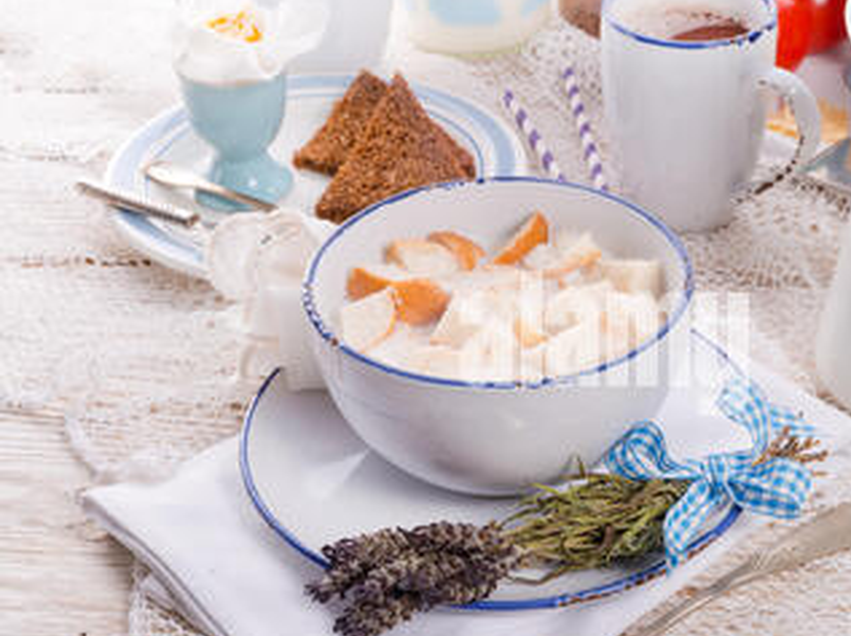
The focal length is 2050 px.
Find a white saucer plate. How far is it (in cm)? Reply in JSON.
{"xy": [379, 495], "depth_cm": 80.9}
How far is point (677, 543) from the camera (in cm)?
76.6
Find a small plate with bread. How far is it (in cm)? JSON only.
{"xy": [326, 154], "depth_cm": 106.6}
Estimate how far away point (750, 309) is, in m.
0.971
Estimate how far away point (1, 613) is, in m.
0.787
